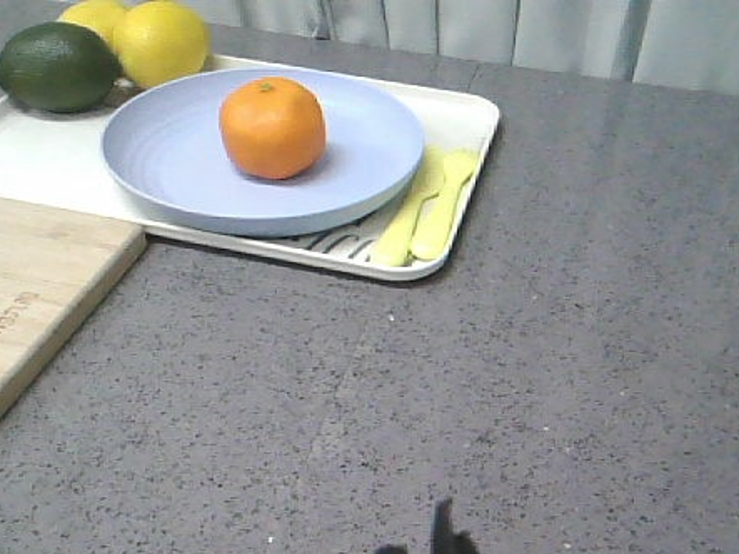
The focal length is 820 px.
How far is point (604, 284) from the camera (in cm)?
52.6
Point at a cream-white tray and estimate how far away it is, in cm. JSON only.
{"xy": [0, 159], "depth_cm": 59.8}
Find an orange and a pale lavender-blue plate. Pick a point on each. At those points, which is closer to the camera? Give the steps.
Orange: at (271, 127), depth ~ 54.7 cm
Pale lavender-blue plate: at (369, 159), depth ~ 61.2 cm
Depths: 54.7 < 61.2
Closer to the camera: orange
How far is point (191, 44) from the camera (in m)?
0.670
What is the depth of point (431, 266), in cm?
51.2
